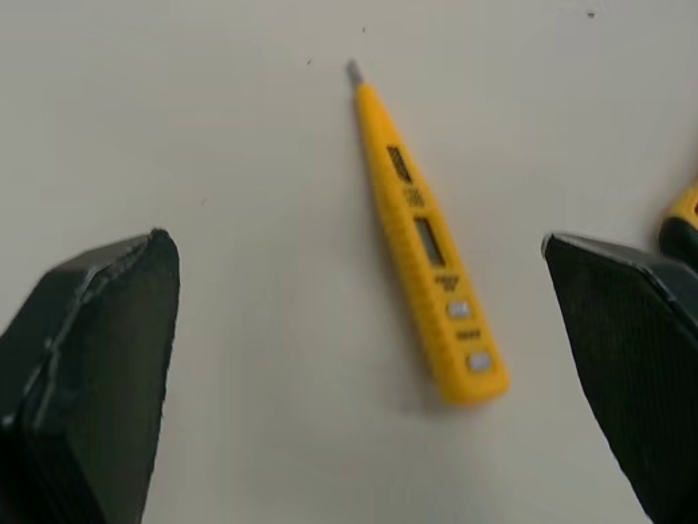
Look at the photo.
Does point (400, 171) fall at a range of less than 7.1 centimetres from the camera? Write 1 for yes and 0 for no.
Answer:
0
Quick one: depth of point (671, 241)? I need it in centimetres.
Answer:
Roughly 16 centimetres
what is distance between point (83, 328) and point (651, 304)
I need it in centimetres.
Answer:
Roughly 7 centimetres
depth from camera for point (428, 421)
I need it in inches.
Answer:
Roughly 5 inches
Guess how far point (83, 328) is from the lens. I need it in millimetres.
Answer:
Roughly 62 millimetres
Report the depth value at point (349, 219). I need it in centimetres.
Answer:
Roughly 16 centimetres
